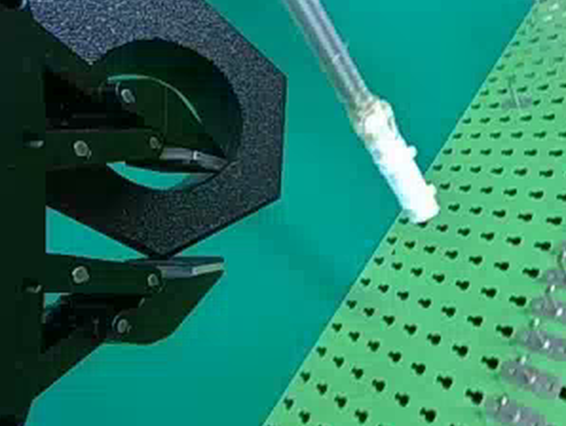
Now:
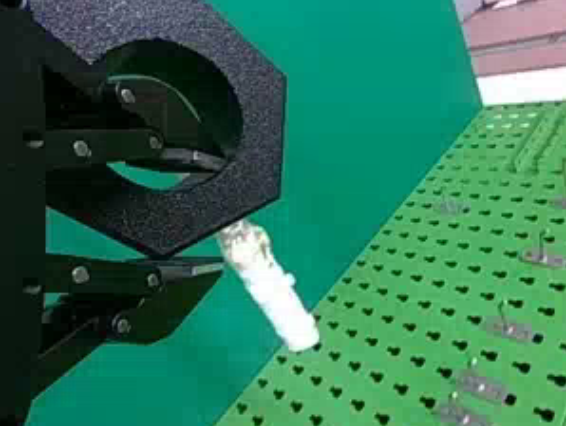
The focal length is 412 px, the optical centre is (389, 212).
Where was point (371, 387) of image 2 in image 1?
[472, 268]
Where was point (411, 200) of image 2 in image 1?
[476, 103]
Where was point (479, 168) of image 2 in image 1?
[543, 60]
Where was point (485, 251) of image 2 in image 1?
[564, 135]
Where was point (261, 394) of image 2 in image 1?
[367, 290]
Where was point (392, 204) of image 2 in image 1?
[458, 107]
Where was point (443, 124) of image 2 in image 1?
[498, 22]
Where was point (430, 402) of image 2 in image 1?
[532, 273]
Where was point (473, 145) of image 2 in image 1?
[532, 40]
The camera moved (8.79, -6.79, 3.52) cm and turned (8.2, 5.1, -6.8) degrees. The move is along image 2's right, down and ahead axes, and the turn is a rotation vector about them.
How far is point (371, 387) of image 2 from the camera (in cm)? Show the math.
In image 1: (472, 268)
Lens distortion: small
With the camera's turn undone = (472, 268) rotated by (-8.2, -5.1, 6.8) degrees = (426, 336)
Disparity in x = 426 - 371 = 55 px
Pixels from centre = 426 - 389 = 37 px
Depth = (focal length × move right - pixels from centre × move ahead) / disparity = (412 × 8.79 - 37 × 3.52) / 55 = (3621.48 - 130.24) / 55 = 3491.24 / 55 = 63.5 cm
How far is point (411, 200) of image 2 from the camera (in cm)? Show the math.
In image 1: (476, 103)
Lens distortion: small
With the camera's turn undone = (476, 103) rotated by (-8.2, -5.1, 6.8) degrees = (445, 174)
Disparity in x = 445 - 411 = 34 px
Pixels from centre = 445 - 389 = 56 px
Depth = (focal length × move right - pixels from centre × move ahead) / disparity = (412 × 8.79 - 56 × 3.52) / 34 = (3621.48 - 197.12) / 34 = 3424.36 / 34 = 100.7 cm
